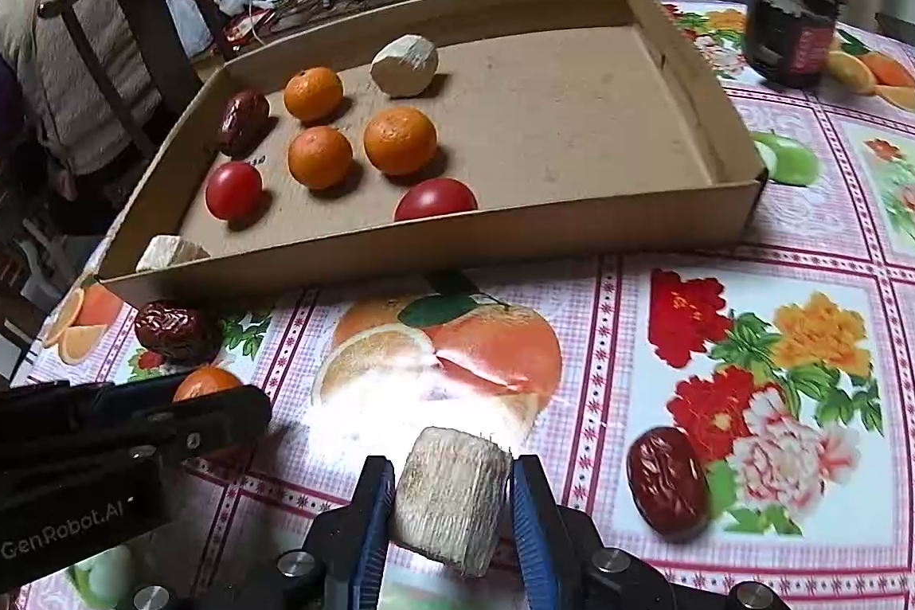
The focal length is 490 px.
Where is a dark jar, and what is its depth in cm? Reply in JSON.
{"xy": [790, 35], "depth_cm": 17.9}
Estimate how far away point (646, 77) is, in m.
0.225
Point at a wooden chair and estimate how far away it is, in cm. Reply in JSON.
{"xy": [133, 11], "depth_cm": 69.9}
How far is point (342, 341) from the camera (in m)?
0.190
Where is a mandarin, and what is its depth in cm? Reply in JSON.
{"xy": [205, 383], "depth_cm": 16.3}
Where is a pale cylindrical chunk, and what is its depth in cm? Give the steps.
Position in the image: (451, 501)
Opposite edges: (431, 559), (476, 435)
Size in pixels = √((476 − 431)² + (559 − 435)²) = 132 px
True size ≈ 3.1 cm
Distance from the camera = focal length × true size ÷ size in pixels = 490 × 3.1 ÷ 132 = 11.5 cm
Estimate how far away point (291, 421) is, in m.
0.177
